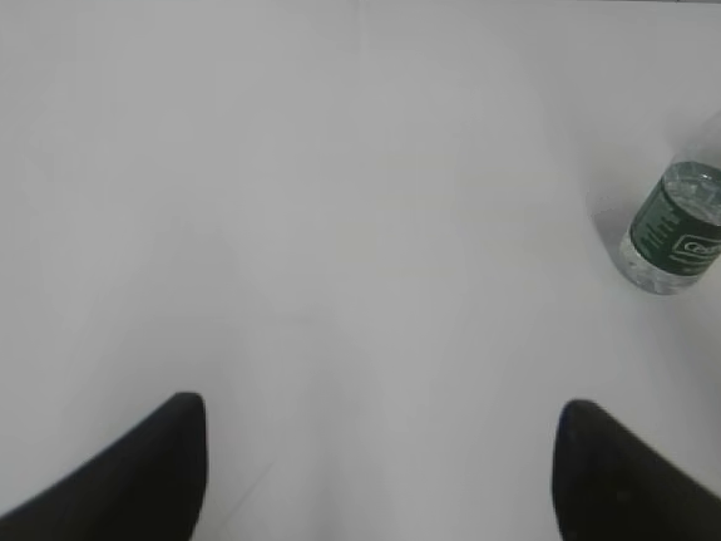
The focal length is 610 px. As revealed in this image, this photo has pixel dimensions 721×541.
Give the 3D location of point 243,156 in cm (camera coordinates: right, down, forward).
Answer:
(-9.3, -9.1, 49.3)

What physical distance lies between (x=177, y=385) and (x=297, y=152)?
220 millimetres

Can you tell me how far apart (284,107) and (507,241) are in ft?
0.746

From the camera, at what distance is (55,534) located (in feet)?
0.241

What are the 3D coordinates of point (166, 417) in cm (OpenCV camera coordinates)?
(-3.2, 2.5, 10.5)

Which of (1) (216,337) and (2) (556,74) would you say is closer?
(1) (216,337)

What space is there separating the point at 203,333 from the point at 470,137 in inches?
11.22

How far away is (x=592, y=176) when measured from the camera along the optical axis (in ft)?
1.673

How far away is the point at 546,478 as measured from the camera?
34.4 cm

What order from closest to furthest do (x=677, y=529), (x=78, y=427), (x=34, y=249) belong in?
(x=677, y=529) < (x=78, y=427) < (x=34, y=249)

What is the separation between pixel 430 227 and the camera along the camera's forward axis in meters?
0.459

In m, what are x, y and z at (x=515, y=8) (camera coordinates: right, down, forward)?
(0.173, -0.291, 0.680)

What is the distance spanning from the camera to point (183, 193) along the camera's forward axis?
1.513ft

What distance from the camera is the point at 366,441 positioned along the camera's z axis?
0.350m

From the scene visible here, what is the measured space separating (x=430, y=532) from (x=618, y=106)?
1.437 ft

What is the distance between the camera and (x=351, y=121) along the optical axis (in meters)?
0.532

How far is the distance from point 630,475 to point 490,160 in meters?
0.445

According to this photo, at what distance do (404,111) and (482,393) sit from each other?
0.279m

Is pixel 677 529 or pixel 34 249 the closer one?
pixel 677 529

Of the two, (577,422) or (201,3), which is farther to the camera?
(201,3)

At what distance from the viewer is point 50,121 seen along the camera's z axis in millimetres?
501

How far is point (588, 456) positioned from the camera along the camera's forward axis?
0.339 feet

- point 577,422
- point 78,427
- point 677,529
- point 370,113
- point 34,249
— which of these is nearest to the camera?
point 677,529
